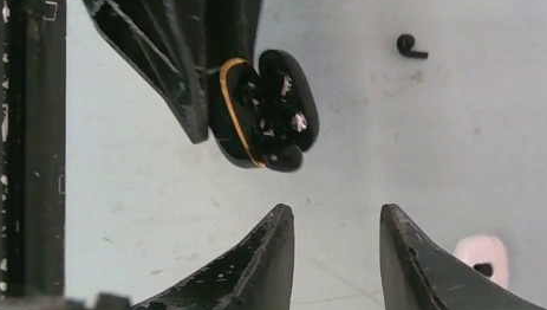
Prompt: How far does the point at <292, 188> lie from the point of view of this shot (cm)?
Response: The point at <292, 188> sits about 38.6 cm away.

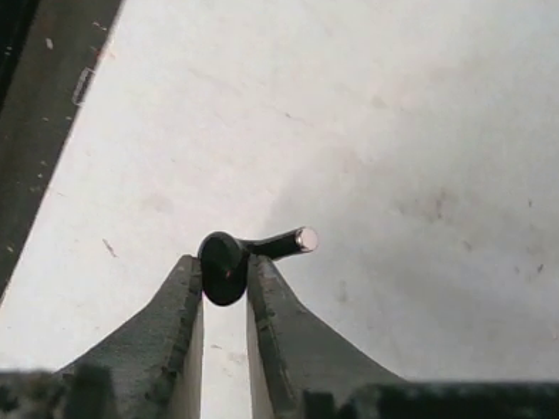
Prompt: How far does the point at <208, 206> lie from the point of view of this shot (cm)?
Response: The point at <208, 206> sits about 18.8 cm away.

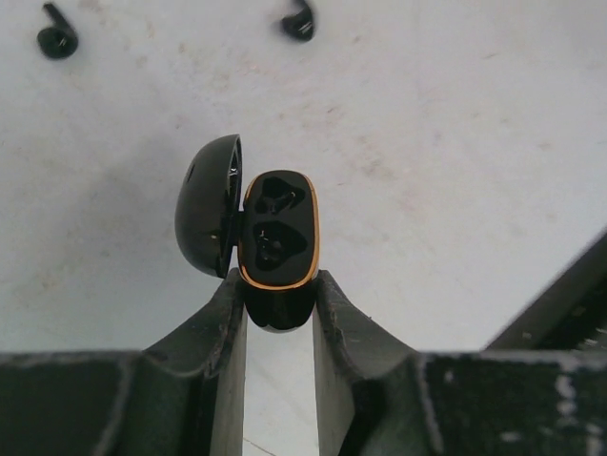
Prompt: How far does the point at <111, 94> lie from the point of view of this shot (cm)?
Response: The point at <111, 94> sits about 20.3 cm away.

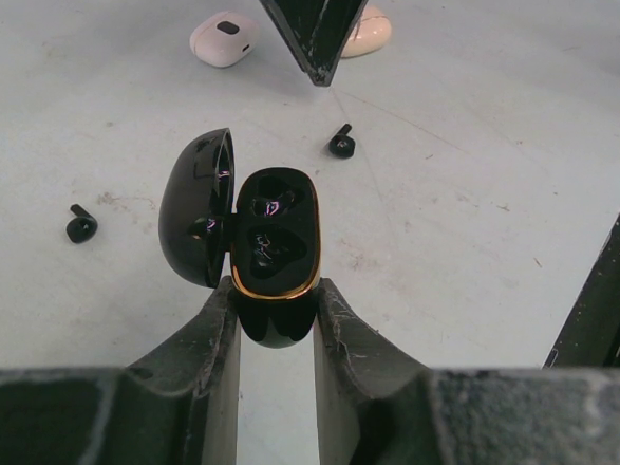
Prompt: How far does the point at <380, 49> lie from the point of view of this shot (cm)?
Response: The point at <380, 49> sits about 37.1 cm away.

